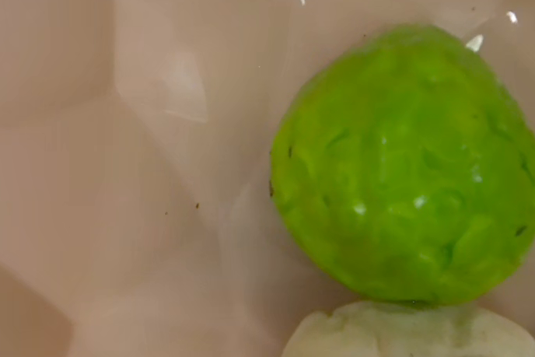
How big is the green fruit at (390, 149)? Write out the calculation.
Real size ≈ 6.9 cm
Edges: (331, 64), (488, 290)
Size in the image = sqrt((488 - 331)^2 + (290 - 64)^2) = 275 px
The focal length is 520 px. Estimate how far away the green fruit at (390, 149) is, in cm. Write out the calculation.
Depth = focal length * real size / size in the image = 520 * 6.9 / 275 = 13.0 cm
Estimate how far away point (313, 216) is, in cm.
13.9
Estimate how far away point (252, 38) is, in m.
0.168
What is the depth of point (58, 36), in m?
0.138
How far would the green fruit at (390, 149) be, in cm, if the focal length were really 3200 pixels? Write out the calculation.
Depth = focal length * real size / size in the image = 3200 * 6.9 / 275 = 80.3 cm
